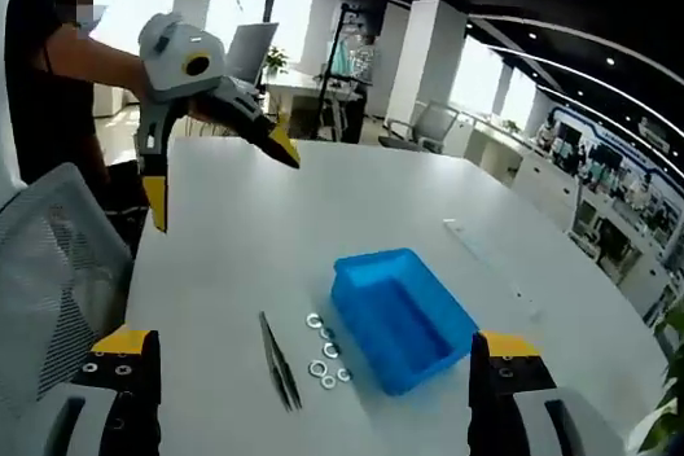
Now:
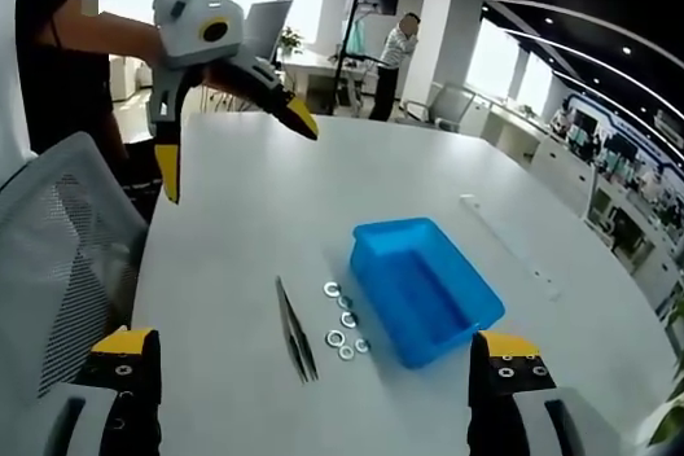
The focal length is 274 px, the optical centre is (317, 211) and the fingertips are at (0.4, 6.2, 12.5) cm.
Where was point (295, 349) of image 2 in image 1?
[278, 379]
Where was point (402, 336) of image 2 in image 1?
[383, 365]
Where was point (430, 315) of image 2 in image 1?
[411, 343]
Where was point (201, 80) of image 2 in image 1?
[186, 112]
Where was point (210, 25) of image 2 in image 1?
[192, 59]
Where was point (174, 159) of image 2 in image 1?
[161, 191]
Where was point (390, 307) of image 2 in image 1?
[371, 337]
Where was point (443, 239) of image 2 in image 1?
[423, 268]
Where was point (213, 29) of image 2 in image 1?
[195, 63]
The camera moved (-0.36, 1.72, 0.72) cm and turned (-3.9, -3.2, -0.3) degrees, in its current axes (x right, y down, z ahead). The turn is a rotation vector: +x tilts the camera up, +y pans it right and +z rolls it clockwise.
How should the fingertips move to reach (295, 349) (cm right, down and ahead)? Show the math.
Same point in image 1: (278, 379)
Lens distortion: too large to triangulate
Estimated depth ~ 22.9 cm
Right of the camera ~ -2.0 cm
Down from the camera ~ 12.7 cm
From the fingertips = (right, down, depth) - fingertips = (-2.0, 12.7, 22.9) - (0.4, 6.2, 12.5) = (-2.4, 6.5, 10.4) cm
Between the fingers? no
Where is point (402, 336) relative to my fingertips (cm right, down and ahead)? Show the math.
Same point in image 1: (383, 365)
Lens distortion: too large to triangulate
Estimated depth ~ 23.3 cm
Right of the camera ~ 8.1 cm
Down from the camera ~ 11.8 cm
From the fingertips = (right, down, depth) - fingertips = (8.1, 11.8, 23.3) - (0.4, 6.2, 12.5) = (7.7, 5.6, 10.8) cm
Between the fingers? no
